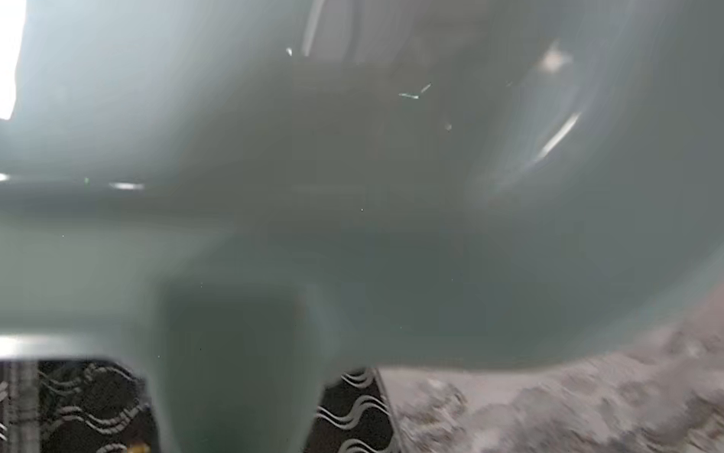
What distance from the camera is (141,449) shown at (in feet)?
1.430

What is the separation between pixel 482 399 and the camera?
0.524 metres

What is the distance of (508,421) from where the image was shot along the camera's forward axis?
0.507 m

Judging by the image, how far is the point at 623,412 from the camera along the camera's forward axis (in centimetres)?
43.3

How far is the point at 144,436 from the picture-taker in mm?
514

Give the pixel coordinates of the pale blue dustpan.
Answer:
(224,22)

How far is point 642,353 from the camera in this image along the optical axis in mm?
420

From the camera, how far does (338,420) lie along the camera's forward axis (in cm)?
64.8
